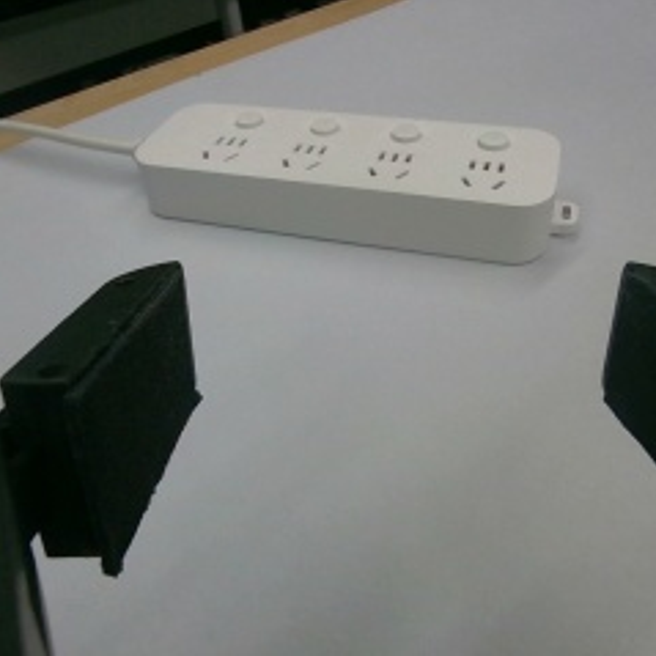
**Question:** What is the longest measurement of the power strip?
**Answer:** 19.6 cm

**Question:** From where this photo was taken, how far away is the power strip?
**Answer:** 26.4 cm

